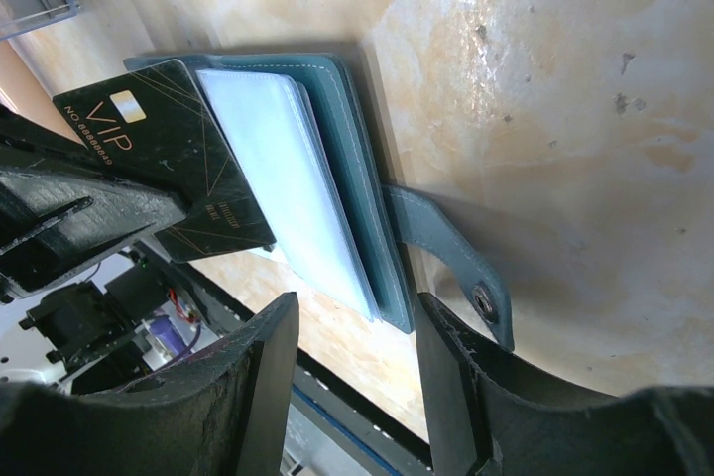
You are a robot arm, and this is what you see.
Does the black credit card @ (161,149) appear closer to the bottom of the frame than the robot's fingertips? no
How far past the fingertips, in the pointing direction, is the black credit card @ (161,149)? 5.5 cm
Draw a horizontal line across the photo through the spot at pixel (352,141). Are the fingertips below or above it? below
